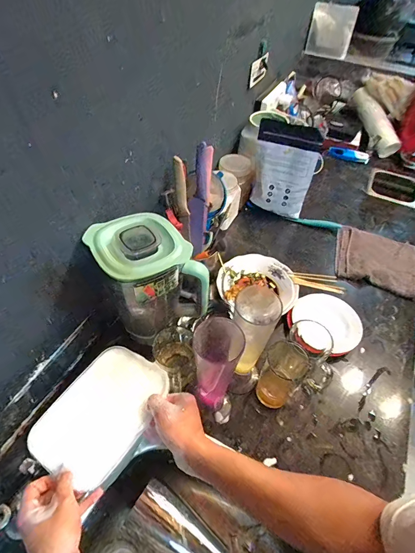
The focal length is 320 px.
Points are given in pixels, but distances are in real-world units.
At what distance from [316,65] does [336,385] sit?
46.81 inches

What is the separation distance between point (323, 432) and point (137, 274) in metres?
0.429

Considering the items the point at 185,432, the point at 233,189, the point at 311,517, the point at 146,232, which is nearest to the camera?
the point at 311,517

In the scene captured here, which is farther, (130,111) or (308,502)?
(130,111)

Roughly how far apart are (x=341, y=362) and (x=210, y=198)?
0.466 meters

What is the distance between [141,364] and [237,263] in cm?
34.7

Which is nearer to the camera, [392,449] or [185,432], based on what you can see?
[185,432]

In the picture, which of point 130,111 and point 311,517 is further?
point 130,111

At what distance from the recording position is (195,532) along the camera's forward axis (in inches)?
20.53

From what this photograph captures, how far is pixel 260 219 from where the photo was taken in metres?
0.934

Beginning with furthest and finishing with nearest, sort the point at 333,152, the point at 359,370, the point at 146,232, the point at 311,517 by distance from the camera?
the point at 333,152, the point at 359,370, the point at 146,232, the point at 311,517

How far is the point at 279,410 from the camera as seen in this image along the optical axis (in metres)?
0.580

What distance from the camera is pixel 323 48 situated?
47.86 inches

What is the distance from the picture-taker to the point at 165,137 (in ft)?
1.951

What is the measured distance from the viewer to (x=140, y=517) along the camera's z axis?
20.51 inches

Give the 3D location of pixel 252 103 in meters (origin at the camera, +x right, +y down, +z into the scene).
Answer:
(0.133, -0.513, 0.947)

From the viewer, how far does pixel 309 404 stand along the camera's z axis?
0.593m

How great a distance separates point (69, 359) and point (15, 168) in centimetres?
35.7

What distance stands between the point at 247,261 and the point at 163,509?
520 millimetres

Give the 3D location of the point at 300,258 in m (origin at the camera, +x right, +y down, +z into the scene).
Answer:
(0.257, -0.050, 0.883)

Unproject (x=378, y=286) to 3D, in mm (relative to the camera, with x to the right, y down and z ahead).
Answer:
(421, 26, 789)

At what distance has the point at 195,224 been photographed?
2.292ft

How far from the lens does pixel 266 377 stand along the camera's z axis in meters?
0.558
